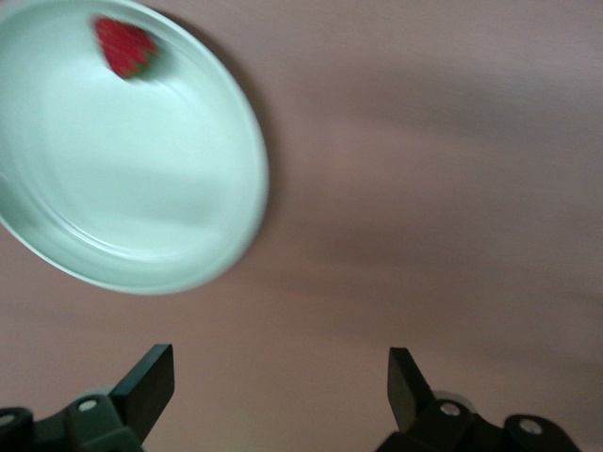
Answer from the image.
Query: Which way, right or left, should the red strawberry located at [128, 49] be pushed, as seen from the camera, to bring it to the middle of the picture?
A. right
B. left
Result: A.
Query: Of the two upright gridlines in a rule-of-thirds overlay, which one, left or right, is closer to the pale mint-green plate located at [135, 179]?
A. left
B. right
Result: A.
